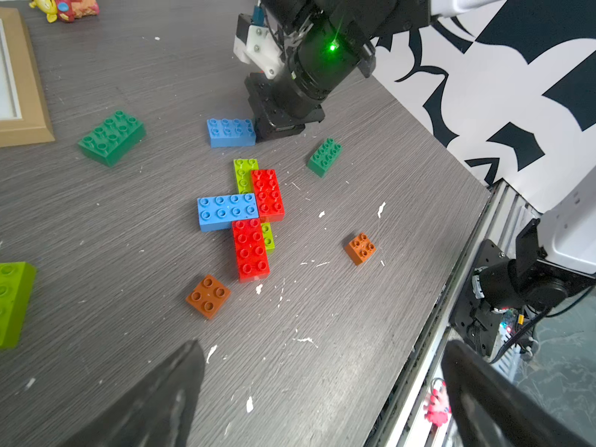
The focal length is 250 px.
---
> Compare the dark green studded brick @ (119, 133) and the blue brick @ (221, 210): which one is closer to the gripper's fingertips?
The blue brick.
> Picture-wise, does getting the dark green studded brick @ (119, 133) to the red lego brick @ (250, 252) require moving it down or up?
Down.
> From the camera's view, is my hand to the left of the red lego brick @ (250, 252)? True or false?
False.
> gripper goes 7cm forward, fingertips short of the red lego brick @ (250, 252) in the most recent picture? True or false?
True.
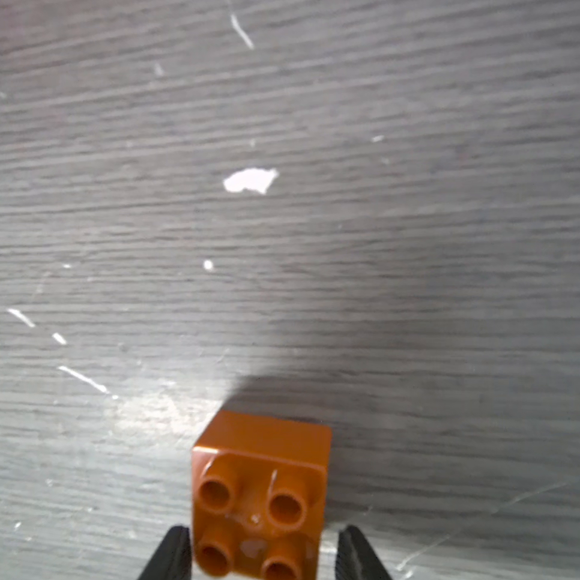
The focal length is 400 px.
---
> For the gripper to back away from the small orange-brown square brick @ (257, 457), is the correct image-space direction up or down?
Down.
